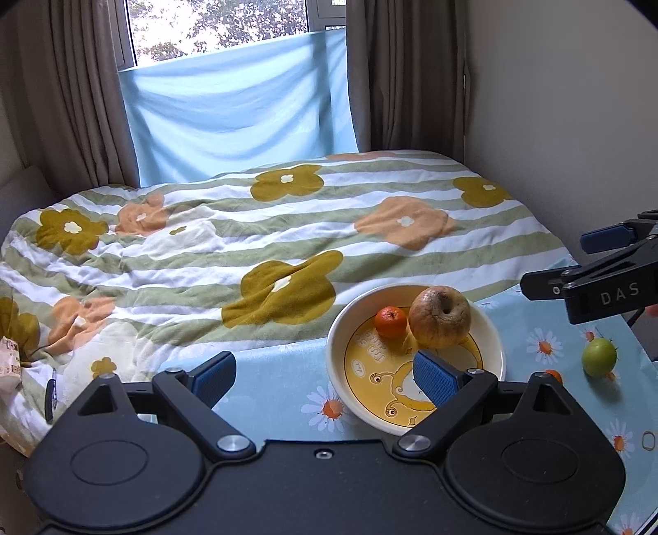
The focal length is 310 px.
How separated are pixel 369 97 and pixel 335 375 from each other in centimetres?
133.9

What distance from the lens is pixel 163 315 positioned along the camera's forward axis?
677 millimetres

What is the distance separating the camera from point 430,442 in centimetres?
6.2

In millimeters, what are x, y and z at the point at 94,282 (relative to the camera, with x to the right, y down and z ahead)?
(-723, -10, 769)

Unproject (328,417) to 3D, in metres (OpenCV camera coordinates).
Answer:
(0.005, 0.137, 0.298)

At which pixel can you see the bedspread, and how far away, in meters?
(246,246), 0.838 meters

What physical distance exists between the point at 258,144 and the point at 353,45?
2.185ft

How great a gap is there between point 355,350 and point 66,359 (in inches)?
29.23

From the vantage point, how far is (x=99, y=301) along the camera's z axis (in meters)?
0.72

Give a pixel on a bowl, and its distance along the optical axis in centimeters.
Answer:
(491,329), 31.7 centimeters

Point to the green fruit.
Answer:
(599,357)

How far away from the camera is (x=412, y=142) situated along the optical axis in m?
1.35

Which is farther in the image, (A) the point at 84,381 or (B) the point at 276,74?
(B) the point at 276,74

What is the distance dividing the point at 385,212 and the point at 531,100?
0.75 metres

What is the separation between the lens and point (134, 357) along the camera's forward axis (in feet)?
1.92

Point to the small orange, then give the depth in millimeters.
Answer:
[390,321], 342 millimeters

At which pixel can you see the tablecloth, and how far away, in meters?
(284, 370), 0.344 meters

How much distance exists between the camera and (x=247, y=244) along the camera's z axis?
33.34 inches

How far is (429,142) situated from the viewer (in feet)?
4.43

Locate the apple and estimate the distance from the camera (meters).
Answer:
(440, 315), 0.302 meters

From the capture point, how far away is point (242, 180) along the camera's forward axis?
1090 mm

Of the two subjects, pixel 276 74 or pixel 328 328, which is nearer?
pixel 328 328

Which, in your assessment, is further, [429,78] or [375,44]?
[429,78]
